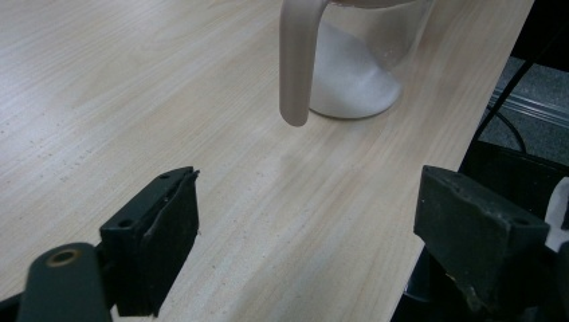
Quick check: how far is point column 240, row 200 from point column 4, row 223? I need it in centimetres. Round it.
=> 13
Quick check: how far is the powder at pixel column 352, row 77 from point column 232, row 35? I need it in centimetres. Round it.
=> 13
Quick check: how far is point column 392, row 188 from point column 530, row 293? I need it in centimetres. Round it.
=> 10
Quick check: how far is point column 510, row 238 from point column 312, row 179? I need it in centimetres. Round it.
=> 11
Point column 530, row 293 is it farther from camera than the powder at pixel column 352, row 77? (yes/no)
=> No.
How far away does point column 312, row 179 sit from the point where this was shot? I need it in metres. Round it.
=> 0.17
